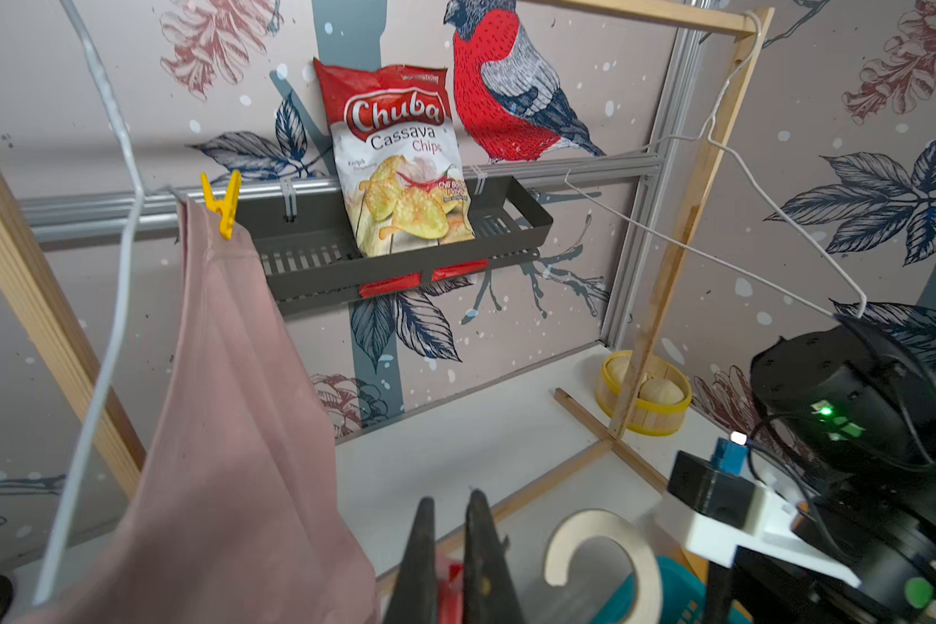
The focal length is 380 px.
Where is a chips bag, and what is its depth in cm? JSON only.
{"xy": [389, 115], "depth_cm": 48.6}
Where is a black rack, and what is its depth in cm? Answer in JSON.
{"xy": [317, 269], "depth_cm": 39.2}
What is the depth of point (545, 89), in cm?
64.7
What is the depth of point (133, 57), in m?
0.392
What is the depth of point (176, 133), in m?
0.434
